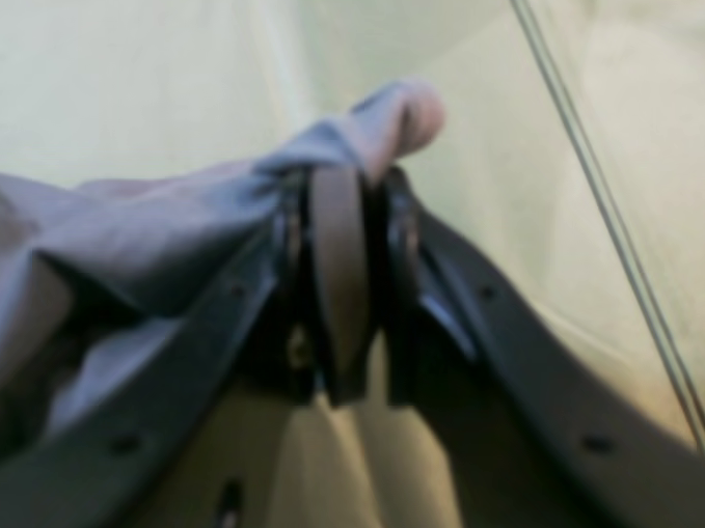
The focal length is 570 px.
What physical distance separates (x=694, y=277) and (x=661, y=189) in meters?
0.04

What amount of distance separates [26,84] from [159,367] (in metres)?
0.30

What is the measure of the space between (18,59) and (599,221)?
31.2 cm

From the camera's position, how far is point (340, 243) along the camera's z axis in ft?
0.32

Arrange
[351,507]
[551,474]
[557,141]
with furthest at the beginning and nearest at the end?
[557,141] → [351,507] → [551,474]

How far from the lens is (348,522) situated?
8.51 inches

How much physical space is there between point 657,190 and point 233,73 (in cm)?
21.7

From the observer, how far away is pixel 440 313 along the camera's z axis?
0.272 feet

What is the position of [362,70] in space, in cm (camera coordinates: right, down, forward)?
(0.6, -10.1, 29.3)

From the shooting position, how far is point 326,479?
222mm

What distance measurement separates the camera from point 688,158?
10.17 inches

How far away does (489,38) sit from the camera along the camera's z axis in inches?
11.57

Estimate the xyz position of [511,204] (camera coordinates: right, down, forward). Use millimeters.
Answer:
(73, -27, 259)

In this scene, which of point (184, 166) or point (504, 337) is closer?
point (504, 337)

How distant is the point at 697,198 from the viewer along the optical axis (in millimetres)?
251

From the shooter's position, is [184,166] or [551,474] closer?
[551,474]

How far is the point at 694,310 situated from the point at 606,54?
0.14 meters

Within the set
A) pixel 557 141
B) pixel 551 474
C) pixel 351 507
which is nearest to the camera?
pixel 551 474

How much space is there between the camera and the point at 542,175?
0.26 m

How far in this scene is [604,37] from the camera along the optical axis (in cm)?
28.6

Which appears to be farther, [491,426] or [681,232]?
[681,232]

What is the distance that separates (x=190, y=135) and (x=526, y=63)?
17.4 cm

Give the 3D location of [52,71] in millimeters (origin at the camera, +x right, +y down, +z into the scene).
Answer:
(-160, -103, 304)
